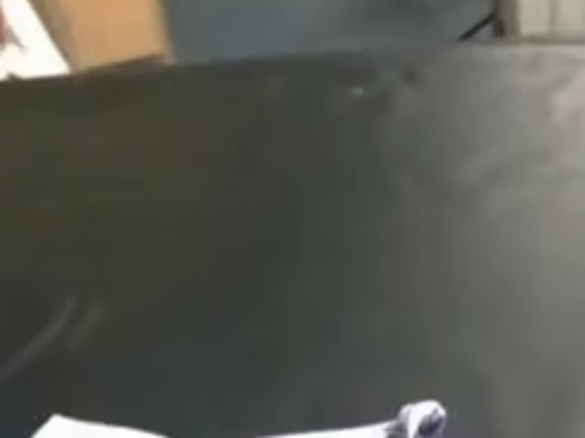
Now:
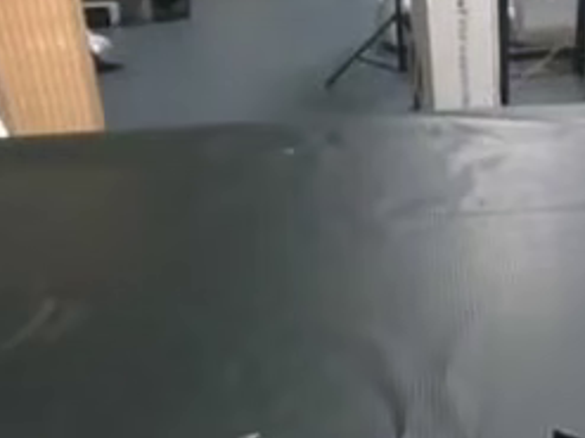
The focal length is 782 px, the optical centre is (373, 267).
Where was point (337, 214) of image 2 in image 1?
[418, 176]
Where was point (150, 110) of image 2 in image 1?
[214, 22]
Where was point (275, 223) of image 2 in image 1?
[343, 189]
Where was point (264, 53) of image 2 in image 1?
out of view
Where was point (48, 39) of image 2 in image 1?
out of view
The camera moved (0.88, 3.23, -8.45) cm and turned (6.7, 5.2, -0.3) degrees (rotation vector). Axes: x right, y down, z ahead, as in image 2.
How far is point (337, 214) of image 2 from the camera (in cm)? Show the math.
Match in image 1: (418, 176)
Lens distortion: small
Corrected for the turn = (418, 176) rotated by (-6.7, -5.2, 0.3) degrees = (347, 268)
Disparity in y = 268 − 214 = 54 px
Pixels from centre = 268 − 267 = 1 px
Depth = (focal length × move down − pixels from centre × move ahead) / disparity = (782 × 3.23 − 1 × (-8.45)) / 54 = (2525.86 − (-8.45)) / 54 = 2534.31 / 54 = 46.9 cm
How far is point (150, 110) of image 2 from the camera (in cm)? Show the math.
Match in image 1: (214, 22)
Lens distortion: small
Corrected for the turn = (214, 22) rotated by (-6.7, -5.2, 0.3) degrees = (145, 114)
Disparity in x = 145 − 150 = -5 px, too small to triangulate
Depth by eye ≈ 336.7 cm
